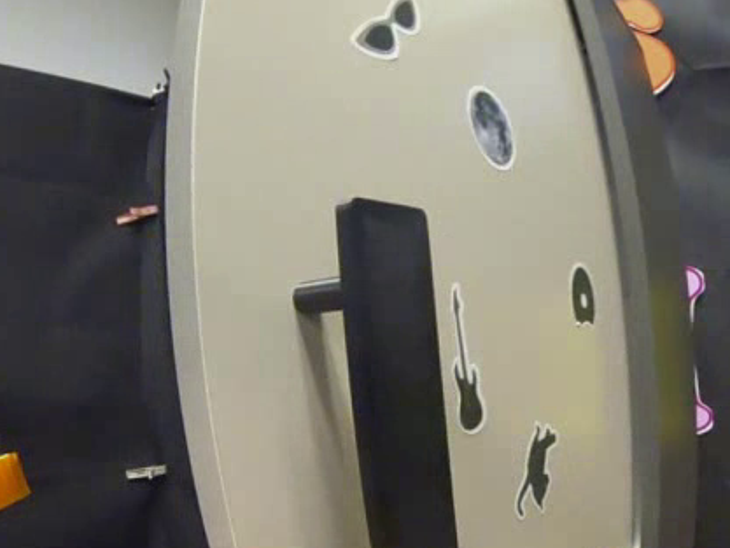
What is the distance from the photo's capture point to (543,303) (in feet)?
0.931

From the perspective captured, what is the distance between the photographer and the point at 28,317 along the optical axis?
1.229m

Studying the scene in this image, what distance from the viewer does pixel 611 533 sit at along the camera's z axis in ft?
1.080

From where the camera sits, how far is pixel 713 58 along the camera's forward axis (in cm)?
80.6

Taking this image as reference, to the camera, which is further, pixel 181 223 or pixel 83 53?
pixel 83 53

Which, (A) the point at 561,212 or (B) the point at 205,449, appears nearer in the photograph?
(B) the point at 205,449

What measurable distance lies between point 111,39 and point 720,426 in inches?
93.59

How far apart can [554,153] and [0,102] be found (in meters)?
1.553

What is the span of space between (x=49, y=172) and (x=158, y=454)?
0.905 metres

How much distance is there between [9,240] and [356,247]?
142.6cm

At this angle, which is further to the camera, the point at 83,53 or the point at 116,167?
the point at 83,53

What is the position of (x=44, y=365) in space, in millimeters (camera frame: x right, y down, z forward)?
(-808, 235, 1226)

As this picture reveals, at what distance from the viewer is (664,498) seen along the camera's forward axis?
0.381 m

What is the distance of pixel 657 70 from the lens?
0.869 m

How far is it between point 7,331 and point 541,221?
4.409 feet

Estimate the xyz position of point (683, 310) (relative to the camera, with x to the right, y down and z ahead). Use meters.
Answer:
(0.329, 0.038, 0.513)

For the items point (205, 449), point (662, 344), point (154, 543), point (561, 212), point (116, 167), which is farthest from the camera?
point (116, 167)

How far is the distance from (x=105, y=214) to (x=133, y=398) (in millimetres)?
560

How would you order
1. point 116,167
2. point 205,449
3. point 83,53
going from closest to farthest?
1. point 205,449
2. point 116,167
3. point 83,53

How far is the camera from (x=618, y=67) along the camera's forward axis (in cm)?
44.4

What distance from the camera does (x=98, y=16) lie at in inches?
74.00

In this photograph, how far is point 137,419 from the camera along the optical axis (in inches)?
53.19

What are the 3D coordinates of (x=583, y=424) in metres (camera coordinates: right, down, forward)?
(0.131, 0.102, 0.308)
